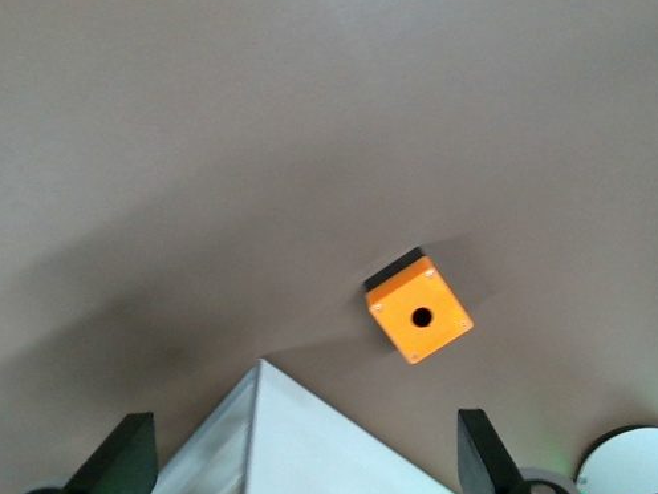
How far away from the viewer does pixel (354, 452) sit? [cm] Around 54.0 centimetres.
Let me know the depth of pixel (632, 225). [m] That's 0.533 metres.
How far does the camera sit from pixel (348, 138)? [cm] About 49.3 centimetres.
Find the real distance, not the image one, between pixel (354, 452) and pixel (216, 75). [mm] Straight line: 401 millimetres.
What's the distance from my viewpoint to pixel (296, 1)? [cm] About 45.1 centimetres.
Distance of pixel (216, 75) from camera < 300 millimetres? no
